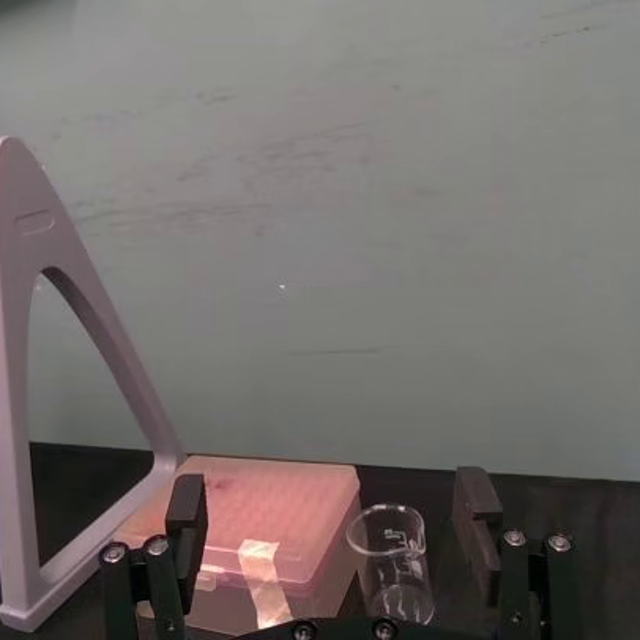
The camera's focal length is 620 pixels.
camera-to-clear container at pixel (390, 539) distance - 32.6 centimeters
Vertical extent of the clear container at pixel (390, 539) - 4.6 centimeters
